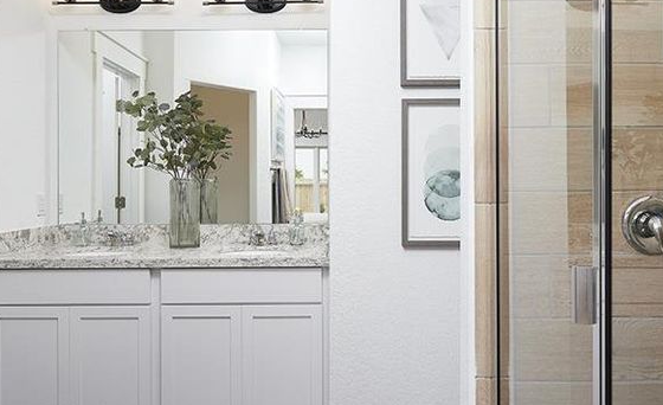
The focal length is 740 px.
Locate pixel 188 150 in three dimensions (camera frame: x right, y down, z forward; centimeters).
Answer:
(-68, -25, 352)

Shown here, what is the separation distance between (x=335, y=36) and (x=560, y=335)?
1779mm

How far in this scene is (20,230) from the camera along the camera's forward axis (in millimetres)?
3317

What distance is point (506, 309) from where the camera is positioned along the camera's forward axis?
1765 millimetres

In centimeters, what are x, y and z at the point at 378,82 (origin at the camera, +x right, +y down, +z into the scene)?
(18, -47, 289)

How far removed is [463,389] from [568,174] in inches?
34.5

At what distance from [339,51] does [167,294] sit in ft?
4.00

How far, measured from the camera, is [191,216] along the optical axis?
3.52 meters

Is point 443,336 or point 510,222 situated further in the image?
point 443,336

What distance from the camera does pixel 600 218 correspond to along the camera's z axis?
3.94 feet

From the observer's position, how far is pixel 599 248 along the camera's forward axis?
1.21 metres

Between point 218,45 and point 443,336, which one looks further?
point 218,45

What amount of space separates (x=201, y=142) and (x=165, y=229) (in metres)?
0.47

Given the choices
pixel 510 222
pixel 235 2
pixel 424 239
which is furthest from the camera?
pixel 235 2

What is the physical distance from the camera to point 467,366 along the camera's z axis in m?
1.96

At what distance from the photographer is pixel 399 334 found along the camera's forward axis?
292cm

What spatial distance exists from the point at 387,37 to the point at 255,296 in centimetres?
118

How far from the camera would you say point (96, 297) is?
3.07 m

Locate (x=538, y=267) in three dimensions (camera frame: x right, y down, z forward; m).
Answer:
(0.43, 0.13, 1.55)

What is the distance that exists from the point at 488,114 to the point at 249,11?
2.03 metres

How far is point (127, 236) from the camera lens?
11.8 feet

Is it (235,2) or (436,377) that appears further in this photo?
(235,2)

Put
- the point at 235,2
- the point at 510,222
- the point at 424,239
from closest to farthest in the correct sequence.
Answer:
1. the point at 510,222
2. the point at 424,239
3. the point at 235,2
